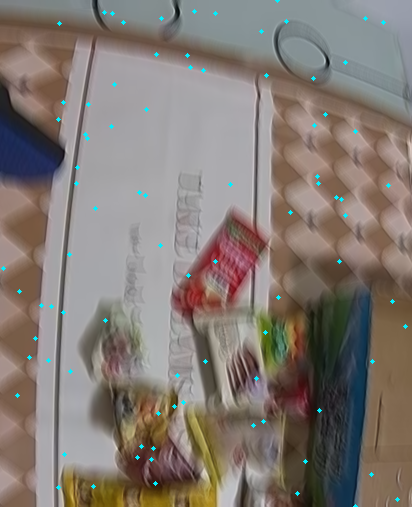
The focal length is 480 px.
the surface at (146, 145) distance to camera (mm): 556
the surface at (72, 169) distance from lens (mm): 517
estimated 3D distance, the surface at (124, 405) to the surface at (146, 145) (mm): 296
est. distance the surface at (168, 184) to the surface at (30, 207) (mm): 157
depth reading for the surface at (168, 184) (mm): 557
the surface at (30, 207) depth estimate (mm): 493
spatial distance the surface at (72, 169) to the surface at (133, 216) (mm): 86
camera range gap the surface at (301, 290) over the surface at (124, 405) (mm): 145
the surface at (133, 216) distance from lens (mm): 533
